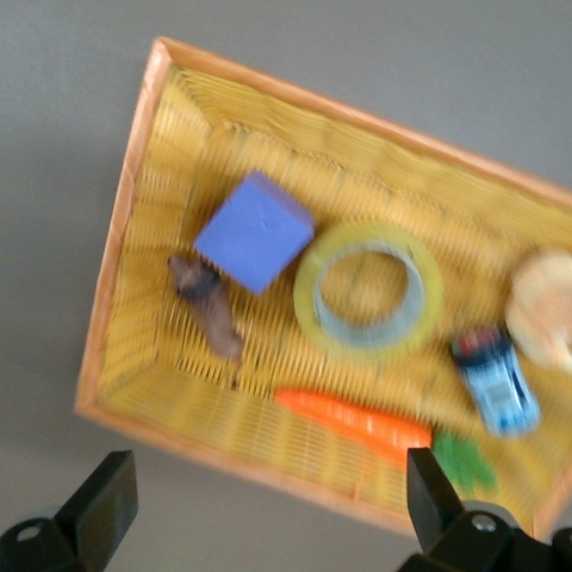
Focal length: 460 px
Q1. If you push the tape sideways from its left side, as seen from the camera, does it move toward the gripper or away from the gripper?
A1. away from the gripper

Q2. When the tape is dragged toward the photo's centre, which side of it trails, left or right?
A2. right

